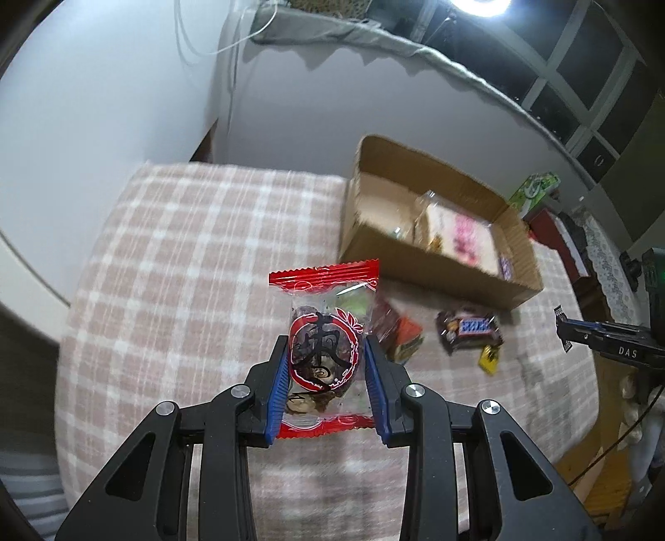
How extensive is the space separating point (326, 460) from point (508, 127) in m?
0.944

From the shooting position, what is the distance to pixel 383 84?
514 mm

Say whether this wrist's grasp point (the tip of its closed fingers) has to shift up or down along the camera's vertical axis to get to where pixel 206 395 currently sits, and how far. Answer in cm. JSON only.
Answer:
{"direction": "down", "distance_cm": 5.2}

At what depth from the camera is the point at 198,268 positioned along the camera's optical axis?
20.8 centimetres

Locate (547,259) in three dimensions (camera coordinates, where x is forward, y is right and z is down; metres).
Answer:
(0.394, 0.466, -0.035)

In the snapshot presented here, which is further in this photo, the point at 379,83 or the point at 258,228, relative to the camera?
the point at 379,83

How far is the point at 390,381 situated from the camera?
0.278ft

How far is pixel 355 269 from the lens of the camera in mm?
123

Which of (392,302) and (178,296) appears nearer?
(178,296)

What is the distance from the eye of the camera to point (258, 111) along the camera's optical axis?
575 mm

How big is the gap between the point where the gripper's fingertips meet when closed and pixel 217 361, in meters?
0.099

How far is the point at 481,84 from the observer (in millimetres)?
462

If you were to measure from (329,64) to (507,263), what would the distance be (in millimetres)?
585

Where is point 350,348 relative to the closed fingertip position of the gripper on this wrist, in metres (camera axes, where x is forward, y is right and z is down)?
(-0.019, 0.010, -0.002)

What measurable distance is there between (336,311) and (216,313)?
122 millimetres

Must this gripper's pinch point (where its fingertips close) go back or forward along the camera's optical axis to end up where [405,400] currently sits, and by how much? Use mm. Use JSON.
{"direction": "back", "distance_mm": 57}

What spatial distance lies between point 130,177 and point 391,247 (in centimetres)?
32.1

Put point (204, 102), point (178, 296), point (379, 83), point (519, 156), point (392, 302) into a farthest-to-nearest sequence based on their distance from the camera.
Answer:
point (519, 156) → point (379, 83) → point (204, 102) → point (392, 302) → point (178, 296)

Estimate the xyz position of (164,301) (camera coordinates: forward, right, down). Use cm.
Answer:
(18.5, -13.8, 2.1)

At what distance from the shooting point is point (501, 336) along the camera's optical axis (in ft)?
0.775

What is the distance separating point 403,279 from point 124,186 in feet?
1.139

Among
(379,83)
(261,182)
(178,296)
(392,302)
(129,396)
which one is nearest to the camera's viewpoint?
(129,396)

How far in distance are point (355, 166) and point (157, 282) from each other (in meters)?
0.217

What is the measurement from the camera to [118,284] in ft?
0.577

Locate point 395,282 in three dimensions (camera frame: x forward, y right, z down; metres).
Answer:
(0.254, 0.068, 0.006)

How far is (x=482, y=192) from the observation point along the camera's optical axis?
0.318 m

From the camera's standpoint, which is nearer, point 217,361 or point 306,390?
point 306,390
